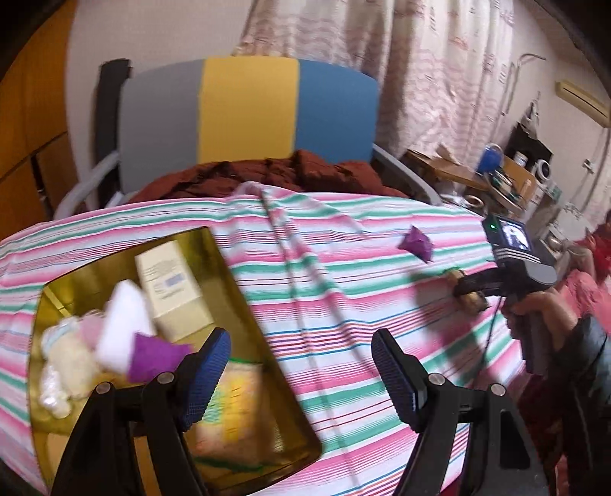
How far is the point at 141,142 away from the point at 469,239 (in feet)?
3.819

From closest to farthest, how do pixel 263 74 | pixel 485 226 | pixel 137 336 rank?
pixel 137 336 → pixel 485 226 → pixel 263 74

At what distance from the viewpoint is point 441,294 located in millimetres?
329

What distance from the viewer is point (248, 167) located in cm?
78.5

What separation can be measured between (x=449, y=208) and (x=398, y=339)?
1.648ft

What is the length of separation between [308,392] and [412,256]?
30.5 centimetres

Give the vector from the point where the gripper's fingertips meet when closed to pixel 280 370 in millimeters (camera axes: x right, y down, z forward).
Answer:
(-14, 43, 34)

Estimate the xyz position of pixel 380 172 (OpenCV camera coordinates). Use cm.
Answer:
(37.5, -44.1, 99.9)

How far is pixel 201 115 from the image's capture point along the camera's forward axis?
698 millimetres

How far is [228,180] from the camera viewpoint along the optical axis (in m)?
0.615

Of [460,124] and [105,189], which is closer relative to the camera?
[105,189]

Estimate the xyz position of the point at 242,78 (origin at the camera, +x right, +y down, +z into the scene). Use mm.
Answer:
(-219, -716, 661)

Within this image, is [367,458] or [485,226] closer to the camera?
[367,458]

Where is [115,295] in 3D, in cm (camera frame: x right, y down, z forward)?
(-18.8, 2.9, 18.4)

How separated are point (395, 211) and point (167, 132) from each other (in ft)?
2.802

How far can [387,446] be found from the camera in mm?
163

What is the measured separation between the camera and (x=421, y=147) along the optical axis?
3.080ft

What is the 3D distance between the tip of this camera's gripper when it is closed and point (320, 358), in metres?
0.117

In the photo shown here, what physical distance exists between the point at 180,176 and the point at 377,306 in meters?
0.611

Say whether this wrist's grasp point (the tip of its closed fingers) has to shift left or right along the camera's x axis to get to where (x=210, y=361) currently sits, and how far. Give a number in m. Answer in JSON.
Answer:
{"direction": "left", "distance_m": 0.037}

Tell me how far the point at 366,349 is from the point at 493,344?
237mm

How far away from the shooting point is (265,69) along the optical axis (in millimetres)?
662

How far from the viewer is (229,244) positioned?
0.339 meters

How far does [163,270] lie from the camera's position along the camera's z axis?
0.216 m

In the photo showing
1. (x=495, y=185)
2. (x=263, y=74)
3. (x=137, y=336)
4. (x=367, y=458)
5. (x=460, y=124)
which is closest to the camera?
(x=367, y=458)

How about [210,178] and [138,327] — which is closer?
[138,327]

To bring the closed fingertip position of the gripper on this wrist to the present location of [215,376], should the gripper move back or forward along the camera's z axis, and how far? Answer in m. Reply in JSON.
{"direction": "back", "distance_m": 0.041}
